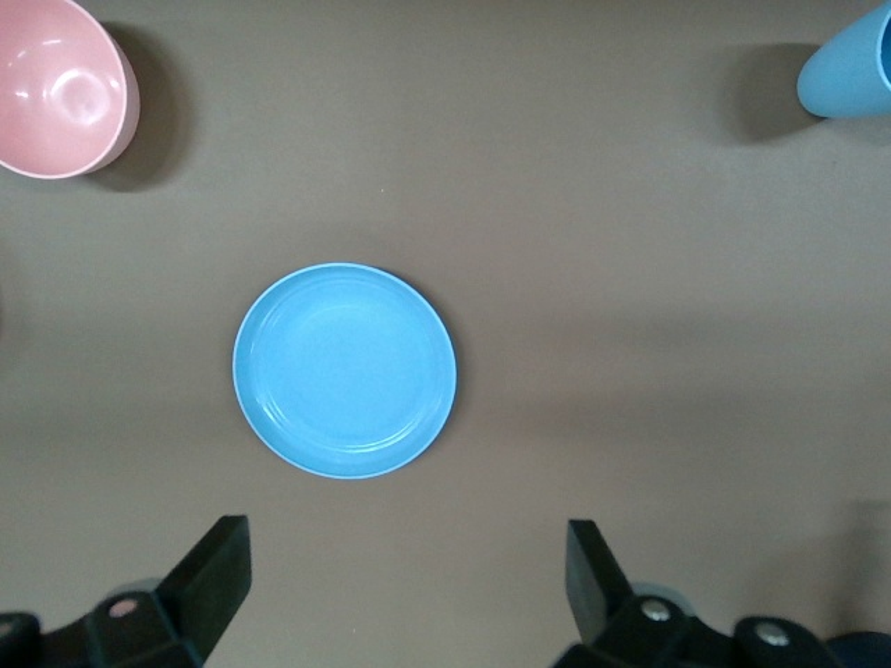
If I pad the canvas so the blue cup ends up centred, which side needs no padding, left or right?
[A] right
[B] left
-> B
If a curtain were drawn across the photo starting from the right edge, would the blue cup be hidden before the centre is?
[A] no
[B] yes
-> B
